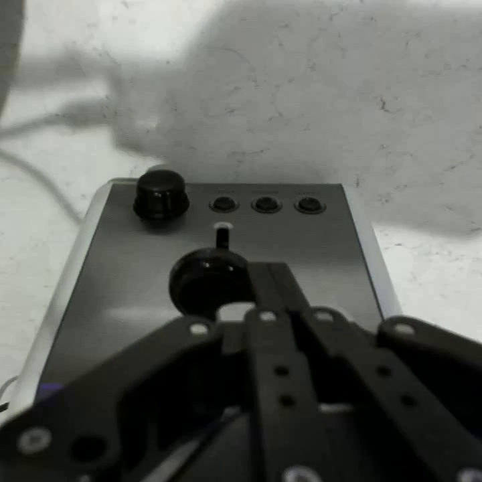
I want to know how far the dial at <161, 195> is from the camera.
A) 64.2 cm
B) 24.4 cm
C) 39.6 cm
B)
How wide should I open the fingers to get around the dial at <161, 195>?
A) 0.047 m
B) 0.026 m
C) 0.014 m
B)
